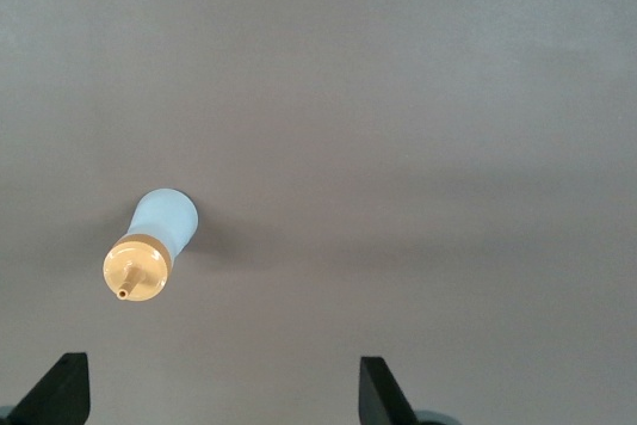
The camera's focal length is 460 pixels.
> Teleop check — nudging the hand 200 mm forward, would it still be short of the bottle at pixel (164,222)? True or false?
true
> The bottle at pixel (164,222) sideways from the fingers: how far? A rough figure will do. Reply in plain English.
Laterally, the bottle at pixel (164,222) lies away from the gripper tips by 3 in to the left.
